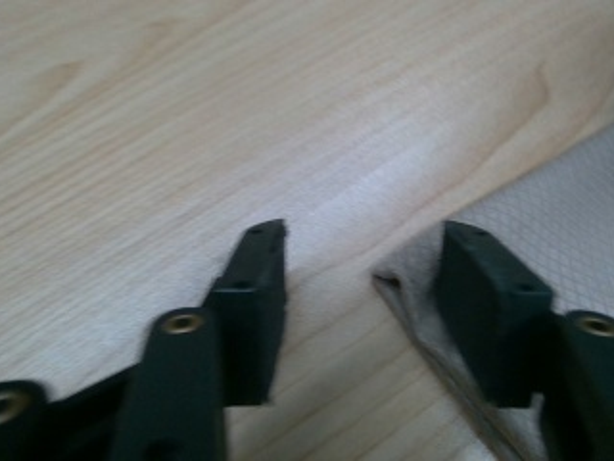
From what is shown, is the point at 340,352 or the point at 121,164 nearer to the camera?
the point at 340,352

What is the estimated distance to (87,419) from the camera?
6.3 centimetres

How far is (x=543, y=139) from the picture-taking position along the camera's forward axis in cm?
13.2

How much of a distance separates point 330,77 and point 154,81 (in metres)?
0.060

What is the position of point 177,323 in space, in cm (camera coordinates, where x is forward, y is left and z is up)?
(7.0, 2.1, -1.5)

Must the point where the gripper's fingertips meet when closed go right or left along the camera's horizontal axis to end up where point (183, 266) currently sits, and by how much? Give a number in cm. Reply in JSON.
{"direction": "left", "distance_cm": 4.8}

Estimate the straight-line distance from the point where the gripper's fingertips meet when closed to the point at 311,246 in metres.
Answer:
0.014

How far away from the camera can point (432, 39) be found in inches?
5.88

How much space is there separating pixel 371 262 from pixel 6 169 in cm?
11.3

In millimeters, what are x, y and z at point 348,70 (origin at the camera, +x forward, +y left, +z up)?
(143, -14, 56)

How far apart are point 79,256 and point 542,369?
114 millimetres

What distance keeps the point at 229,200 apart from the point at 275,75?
0.050m

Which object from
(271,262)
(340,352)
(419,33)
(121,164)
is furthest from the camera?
(419,33)

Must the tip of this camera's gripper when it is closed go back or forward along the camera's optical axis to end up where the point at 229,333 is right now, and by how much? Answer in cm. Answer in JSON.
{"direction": "back", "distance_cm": 3.9}

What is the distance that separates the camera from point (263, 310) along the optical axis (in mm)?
73

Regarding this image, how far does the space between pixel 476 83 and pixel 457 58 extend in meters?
0.012

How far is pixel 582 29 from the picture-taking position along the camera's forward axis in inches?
5.97

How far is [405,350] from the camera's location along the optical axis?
4.18 inches

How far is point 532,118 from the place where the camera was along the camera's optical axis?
13.5 centimetres

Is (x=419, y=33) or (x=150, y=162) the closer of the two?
(x=150, y=162)

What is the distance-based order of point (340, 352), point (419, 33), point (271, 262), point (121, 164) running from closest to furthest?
point (271, 262), point (340, 352), point (121, 164), point (419, 33)

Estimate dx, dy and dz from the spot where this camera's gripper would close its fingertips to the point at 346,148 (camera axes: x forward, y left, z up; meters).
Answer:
(0.018, 0.002, 0.032)

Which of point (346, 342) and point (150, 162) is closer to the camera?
point (346, 342)

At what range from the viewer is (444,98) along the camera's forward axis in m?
0.138

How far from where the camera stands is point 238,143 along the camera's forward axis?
0.431 feet

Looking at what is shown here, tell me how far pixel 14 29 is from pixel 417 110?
14.5 cm

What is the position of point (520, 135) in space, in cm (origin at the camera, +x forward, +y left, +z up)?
(13.2, -7.0, 3.1)
